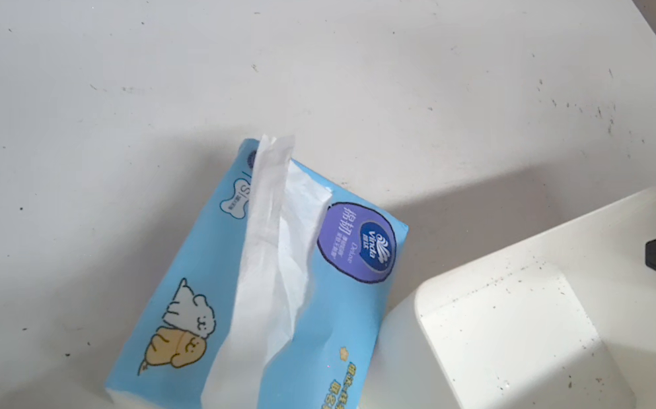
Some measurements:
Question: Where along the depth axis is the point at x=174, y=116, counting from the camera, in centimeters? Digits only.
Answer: 30.1

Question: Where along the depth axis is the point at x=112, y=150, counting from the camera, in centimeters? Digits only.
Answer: 27.4

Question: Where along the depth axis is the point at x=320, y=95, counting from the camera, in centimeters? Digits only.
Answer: 35.2

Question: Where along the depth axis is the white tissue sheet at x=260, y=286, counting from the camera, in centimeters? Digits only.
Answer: 16.3

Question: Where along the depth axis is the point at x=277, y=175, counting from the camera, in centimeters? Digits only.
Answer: 19.4

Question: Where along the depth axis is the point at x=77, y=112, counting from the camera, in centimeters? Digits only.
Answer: 27.9

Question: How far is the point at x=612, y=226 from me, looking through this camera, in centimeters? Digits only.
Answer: 29.3

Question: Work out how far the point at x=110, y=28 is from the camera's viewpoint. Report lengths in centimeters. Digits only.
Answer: 31.9

